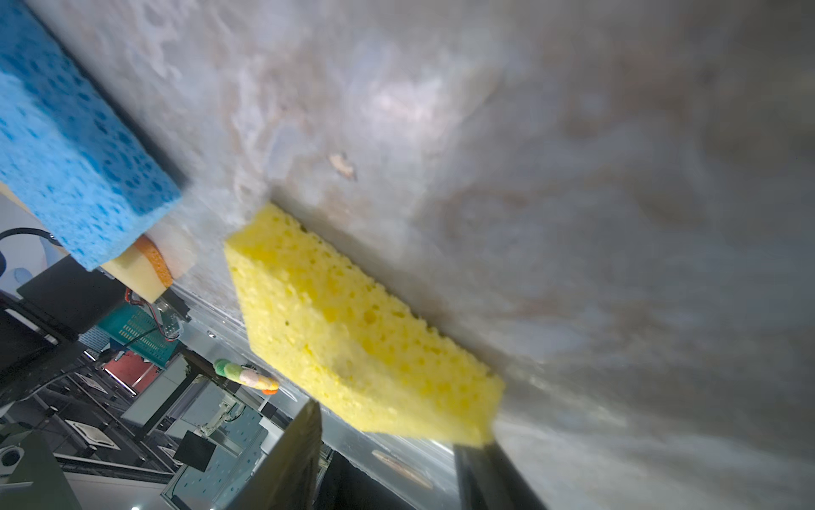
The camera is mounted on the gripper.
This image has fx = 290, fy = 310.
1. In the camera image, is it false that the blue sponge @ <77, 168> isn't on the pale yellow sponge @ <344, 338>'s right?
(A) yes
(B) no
B
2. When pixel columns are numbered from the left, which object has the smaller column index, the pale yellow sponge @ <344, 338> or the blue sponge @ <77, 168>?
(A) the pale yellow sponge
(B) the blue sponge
B
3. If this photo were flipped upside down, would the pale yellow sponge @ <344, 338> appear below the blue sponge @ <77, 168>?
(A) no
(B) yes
A
